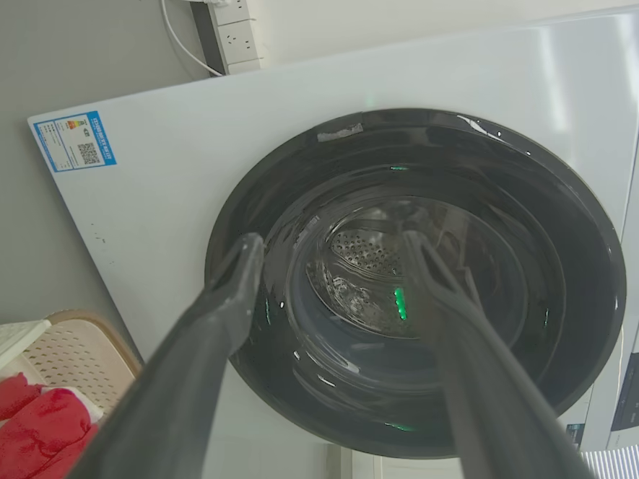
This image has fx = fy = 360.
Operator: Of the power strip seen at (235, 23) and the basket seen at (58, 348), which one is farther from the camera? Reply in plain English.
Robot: I'd go with the power strip.
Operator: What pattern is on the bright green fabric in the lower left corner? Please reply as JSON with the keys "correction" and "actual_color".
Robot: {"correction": "The fabric in the lower left corner is not green.", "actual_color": "red"}
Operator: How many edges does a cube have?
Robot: 12 edges
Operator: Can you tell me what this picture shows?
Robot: A gripper's two grey fingers reach toward the round dark door of a white front-loading washing machine, with a basket and some red fabric off to the left.
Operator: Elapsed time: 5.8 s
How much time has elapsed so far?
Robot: 5.8 s
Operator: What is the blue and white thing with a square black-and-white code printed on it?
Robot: A label sticker
